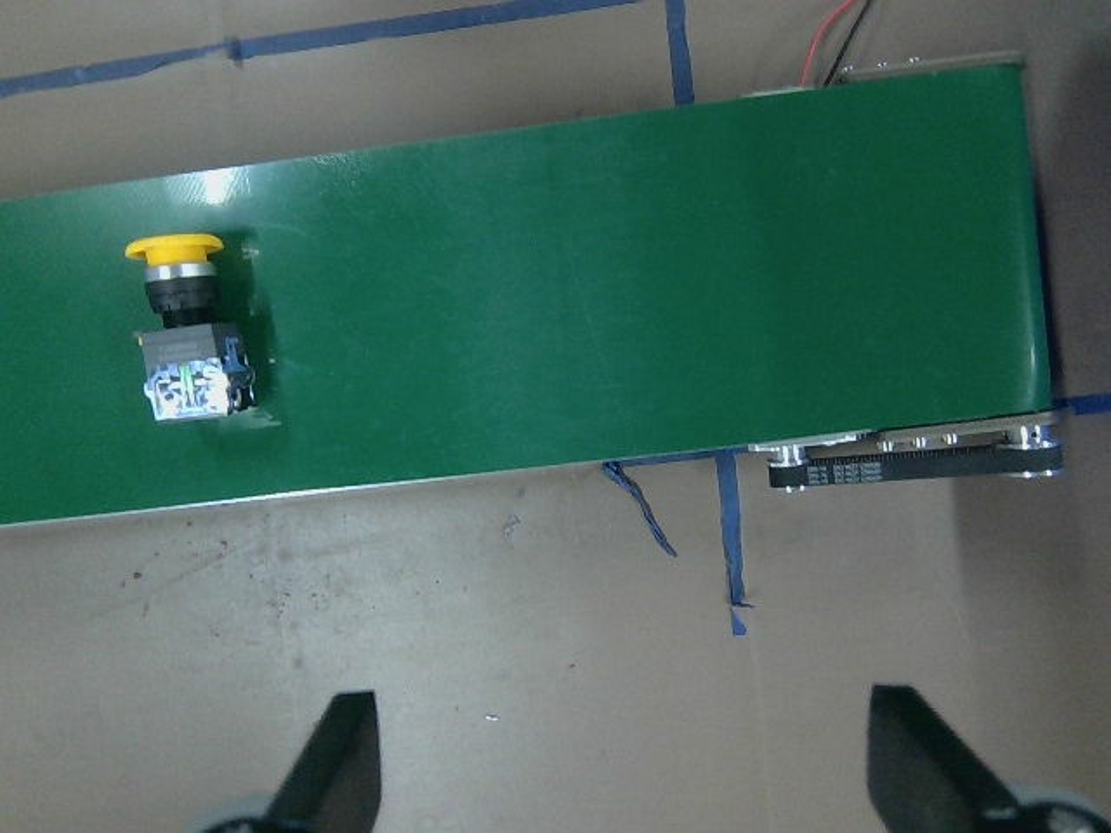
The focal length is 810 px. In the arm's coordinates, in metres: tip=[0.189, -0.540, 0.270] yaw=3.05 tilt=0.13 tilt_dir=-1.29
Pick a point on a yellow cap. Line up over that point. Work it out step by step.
Yellow cap: pixel (167, 250)
Going straight down, the gripper lands at: (609, 529)
Offset right in the picture ≈ -0.189 m
Offset up in the picture ≈ 0.136 m
Picture right, in the arm's axes = (cos(yaw), sin(yaw)) = (cos(3.05), sin(3.05)) = (-0.996, 0.091)
Picture up, in the arm's axes = (-sin(yaw), cos(yaw)) = (-0.091, -0.996)
Move = offset right × picture right + offset up × picture up = -0.189 × (-0.996, 0.091) + 0.136 × (-0.091, -0.996) = (0.176, -0.153) m
Target = tip + move = (0.189, -0.540) + (0.176, -0.153) = (0.365, -0.693) m
Distance to move = √(0.176² + (-0.153)²) = 0.233 m
Lined up before the move (within 0.02 m)? 0.233 ≥ 0.02, so no
